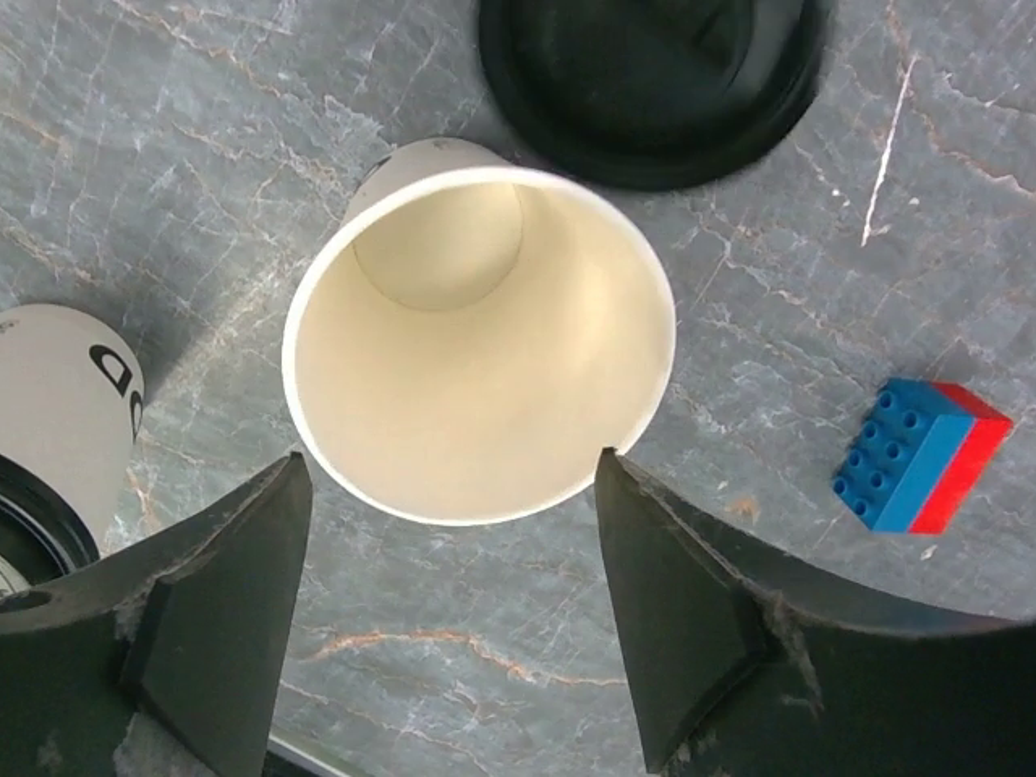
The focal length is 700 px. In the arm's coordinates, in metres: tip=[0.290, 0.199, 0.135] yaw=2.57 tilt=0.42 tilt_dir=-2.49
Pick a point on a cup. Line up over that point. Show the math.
Cup: pixel (479, 335)
Spot straight below the gripper: (406, 282)
Gap right in the image ≈ 0.022 m
Gap up in the image ≈ -0.011 m
Image right, in the arm's axes = (cos(yaw), sin(yaw)) = (cos(2.57), sin(2.57)) = (-0.841, 0.541)
Image up, in the arm's axes = (-sin(yaw), cos(yaw)) = (-0.541, -0.841)
Move = gap right * image right + gap up * image up = 0.022 * (-0.841, 0.541) + (-0.011) * (-0.541, -0.841) = (-0.013, 0.021) m
Target = tip + move = (0.290, 0.199) + (-0.013, 0.021) = (0.277, 0.220) m
Distance to move = sqrt((-0.013)^2 + 0.021^2) = 0.025 m
Lined up before the move (within 0.02 m)? 0.025 >= 0.02, so no
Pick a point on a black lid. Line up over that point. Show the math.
Black lid: pixel (651, 89)
Spot straight below the gripper: (406, 282)
Gap right in the image ≈ 0.087 m
Gap up in the image ≈ 0.063 m
Image right, in the arm's axes = (cos(yaw), sin(yaw)) = (cos(2.57), sin(2.57)) = (-0.841, 0.541)
Image up, in the arm's axes = (-sin(yaw), cos(yaw)) = (-0.541, -0.841)
Move = gap right * image right + gap up * image up = 0.087 * (-0.841, 0.541) + 0.063 * (-0.541, -0.841) = (-0.107, -0.006) m
Target = tip + move = (0.290, 0.199) + (-0.107, -0.006) = (0.183, 0.193) m
Distance to move = sqrt((-0.107)^2 + (-0.006)^2) = 0.107 m
Lined up before the move (within 0.02 m)? 0.107 >= 0.02, so no
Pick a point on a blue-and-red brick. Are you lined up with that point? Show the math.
Blue-and-red brick: pixel (933, 436)
Spot straight below the gripper: (406, 282)
Gap right in the image ≈ 0.218 m
Gap up in the image ≈ -0.071 m
Image right, in the arm's axes = (cos(yaw), sin(yaw)) = (cos(2.57), sin(2.57)) = (-0.841, 0.541)
Image up, in the arm's axes = (-sin(yaw), cos(yaw)) = (-0.541, -0.841)
Move = gap right * image right + gap up * image up = 0.218 * (-0.841, 0.541) + (-0.071) * (-0.541, -0.841) = (-0.145, 0.178) m
Target = tip + move = (0.290, 0.199) + (-0.145, 0.178) = (0.145, 0.377) m
Distance to move = sqrt((-0.145)^2 + 0.178^2) = 0.230 m
Lined up (within 0.02 m)? 0.230 >= 0.02, so no
